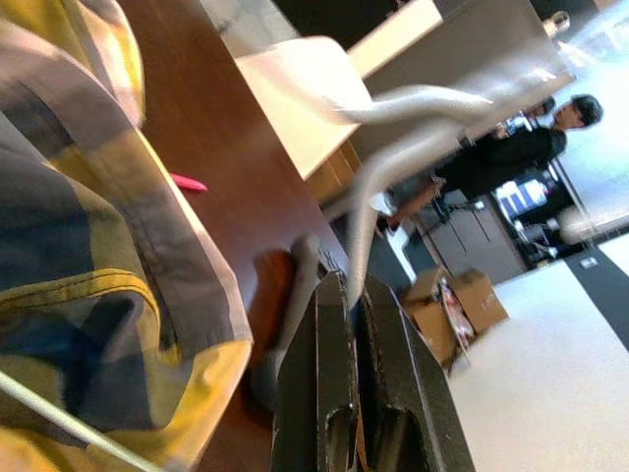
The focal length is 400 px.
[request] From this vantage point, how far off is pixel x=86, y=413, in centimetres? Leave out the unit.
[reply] 16.6
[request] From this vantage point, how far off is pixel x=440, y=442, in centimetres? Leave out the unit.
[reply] 6.2
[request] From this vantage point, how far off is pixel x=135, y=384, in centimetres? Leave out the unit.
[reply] 17.0
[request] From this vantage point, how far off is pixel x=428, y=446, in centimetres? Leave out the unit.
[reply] 6.0
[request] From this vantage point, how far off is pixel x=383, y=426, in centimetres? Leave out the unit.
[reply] 6.7
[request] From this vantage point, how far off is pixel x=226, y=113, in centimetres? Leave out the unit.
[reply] 52.4
